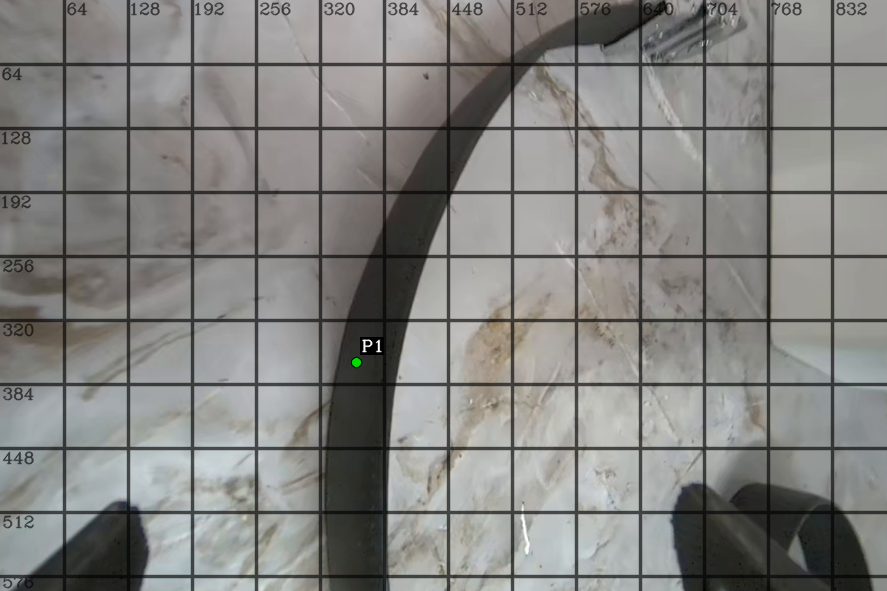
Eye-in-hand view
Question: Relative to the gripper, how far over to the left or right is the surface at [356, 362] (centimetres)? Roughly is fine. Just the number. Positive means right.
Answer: -1

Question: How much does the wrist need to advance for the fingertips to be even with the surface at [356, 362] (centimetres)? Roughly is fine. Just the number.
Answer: 7

